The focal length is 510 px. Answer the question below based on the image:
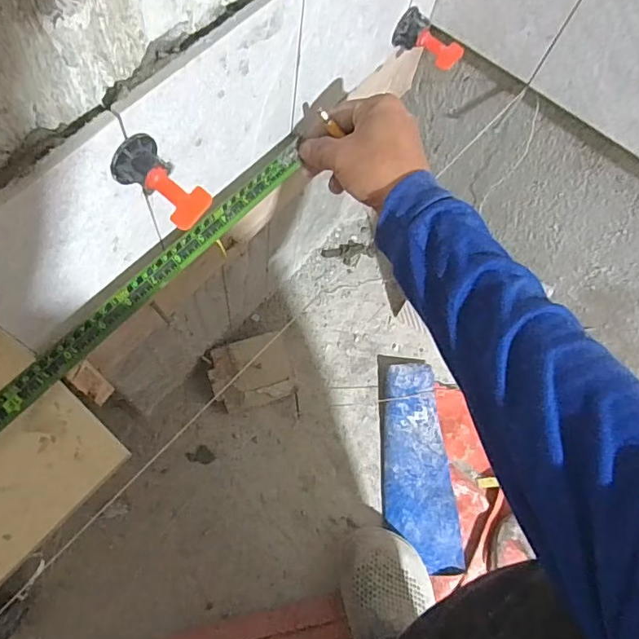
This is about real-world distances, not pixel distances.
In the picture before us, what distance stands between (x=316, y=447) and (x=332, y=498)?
7.4 centimetres

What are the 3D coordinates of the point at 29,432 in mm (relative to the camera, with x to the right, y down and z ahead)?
(-200, 78, 331)

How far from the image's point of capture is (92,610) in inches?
24.65

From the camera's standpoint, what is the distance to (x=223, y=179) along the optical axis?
0.40m

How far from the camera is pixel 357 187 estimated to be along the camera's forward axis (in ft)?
1.26

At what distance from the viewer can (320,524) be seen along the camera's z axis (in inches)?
27.52

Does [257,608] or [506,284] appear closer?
[506,284]

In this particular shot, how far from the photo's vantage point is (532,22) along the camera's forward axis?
0.47m

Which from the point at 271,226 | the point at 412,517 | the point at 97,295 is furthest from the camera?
the point at 412,517

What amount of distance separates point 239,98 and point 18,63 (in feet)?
0.48

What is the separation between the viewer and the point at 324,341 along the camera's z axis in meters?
0.80

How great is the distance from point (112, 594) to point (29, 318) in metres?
0.49

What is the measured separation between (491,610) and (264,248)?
449 millimetres

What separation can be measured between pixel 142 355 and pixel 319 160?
30.1 centimetres

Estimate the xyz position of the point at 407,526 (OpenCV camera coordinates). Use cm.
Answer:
(11.5, 28.0, 69.6)

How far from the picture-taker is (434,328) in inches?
13.81

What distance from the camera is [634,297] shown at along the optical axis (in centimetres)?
63.7

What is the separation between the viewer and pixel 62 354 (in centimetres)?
34.1

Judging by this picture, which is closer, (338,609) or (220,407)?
(338,609)

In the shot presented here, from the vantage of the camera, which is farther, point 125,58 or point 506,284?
point 506,284

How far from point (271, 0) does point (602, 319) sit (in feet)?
1.86

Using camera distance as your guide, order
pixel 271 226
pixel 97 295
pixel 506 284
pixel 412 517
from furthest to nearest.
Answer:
pixel 412 517 > pixel 271 226 > pixel 97 295 > pixel 506 284

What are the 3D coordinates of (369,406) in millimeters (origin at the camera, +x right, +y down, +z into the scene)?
(69, 130, 768)
